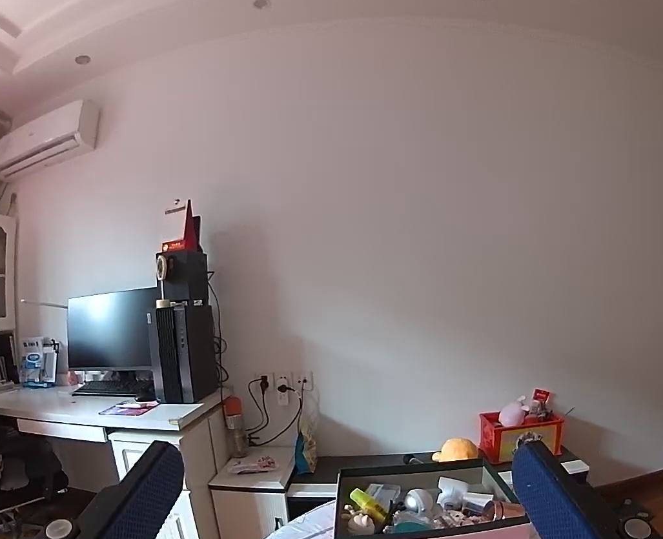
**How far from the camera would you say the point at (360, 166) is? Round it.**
Close to 177 centimetres.

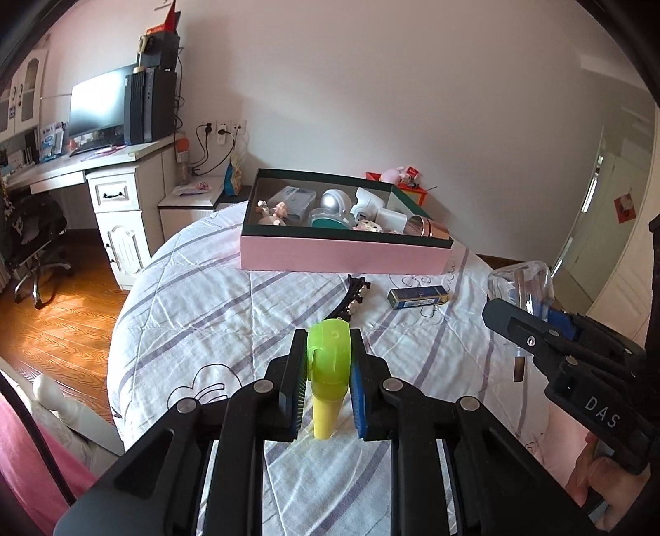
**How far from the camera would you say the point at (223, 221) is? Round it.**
Close to 37 centimetres.

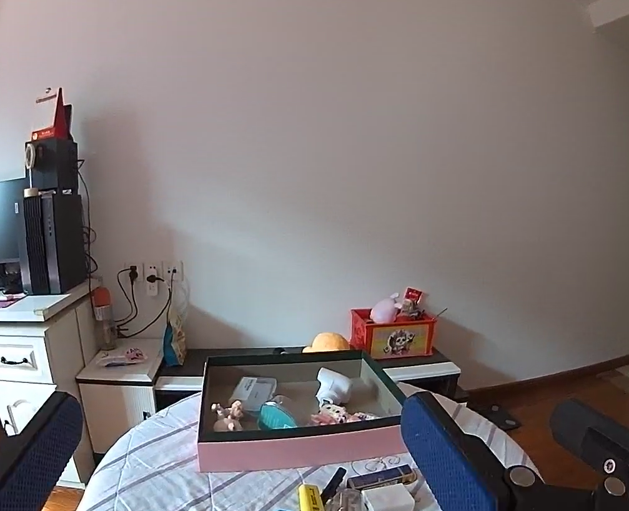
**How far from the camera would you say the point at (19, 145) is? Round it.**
Close to 133 centimetres.

